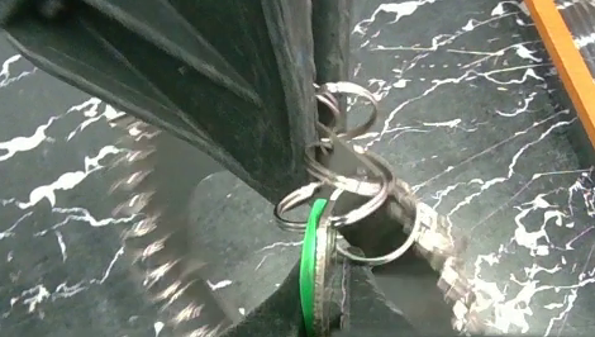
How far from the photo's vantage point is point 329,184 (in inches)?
5.28

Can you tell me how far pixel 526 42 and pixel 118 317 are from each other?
0.340 meters

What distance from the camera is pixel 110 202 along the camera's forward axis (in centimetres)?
31.6

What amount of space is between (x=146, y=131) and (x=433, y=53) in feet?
0.669

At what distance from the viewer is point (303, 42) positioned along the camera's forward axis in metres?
0.114

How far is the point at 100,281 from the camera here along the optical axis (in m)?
0.297

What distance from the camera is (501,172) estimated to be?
355 millimetres

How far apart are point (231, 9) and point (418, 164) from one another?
256mm

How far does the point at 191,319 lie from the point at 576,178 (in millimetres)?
267

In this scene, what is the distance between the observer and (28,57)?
118 mm

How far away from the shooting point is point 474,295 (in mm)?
315

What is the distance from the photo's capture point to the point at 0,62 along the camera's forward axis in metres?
0.347

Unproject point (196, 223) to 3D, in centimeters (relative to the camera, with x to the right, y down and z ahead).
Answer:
(-5.5, 3.1, 31.6)

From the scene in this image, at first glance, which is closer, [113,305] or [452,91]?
[113,305]

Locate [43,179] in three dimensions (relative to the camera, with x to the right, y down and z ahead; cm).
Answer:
(-13.8, 0.6, 31.8)

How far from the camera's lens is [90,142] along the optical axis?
1.086 feet

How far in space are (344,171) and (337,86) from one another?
21 millimetres

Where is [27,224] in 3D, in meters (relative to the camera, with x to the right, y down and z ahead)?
(-0.142, 0.030, 0.306)

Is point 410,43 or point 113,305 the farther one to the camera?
point 410,43

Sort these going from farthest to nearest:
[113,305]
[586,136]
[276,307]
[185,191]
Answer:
1. [586,136]
2. [185,191]
3. [113,305]
4. [276,307]

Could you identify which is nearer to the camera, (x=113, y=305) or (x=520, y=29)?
(x=113, y=305)

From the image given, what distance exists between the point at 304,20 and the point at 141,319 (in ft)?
0.735

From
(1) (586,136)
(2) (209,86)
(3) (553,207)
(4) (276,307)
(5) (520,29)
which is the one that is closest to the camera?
(4) (276,307)
